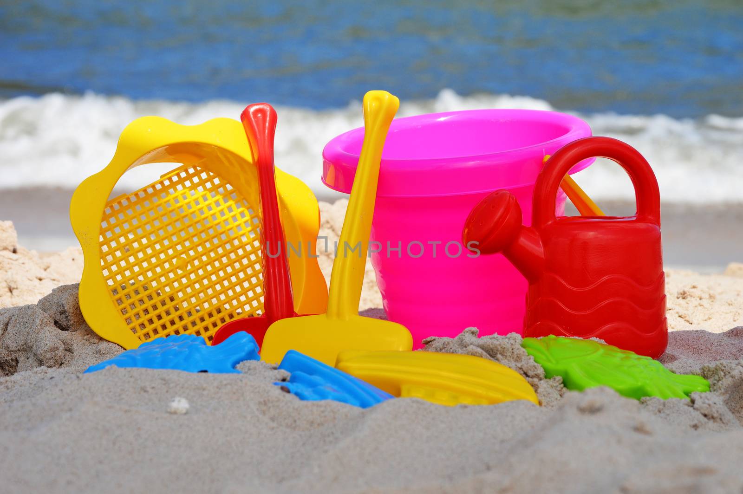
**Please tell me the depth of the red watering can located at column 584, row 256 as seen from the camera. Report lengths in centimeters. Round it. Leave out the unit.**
74

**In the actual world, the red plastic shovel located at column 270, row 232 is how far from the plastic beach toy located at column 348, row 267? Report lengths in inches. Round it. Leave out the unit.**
3

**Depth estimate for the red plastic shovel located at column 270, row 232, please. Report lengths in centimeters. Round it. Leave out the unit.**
81

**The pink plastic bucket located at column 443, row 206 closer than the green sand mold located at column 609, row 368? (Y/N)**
N

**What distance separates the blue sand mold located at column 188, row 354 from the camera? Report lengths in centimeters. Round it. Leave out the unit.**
71

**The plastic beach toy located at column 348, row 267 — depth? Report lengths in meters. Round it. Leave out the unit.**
0.77

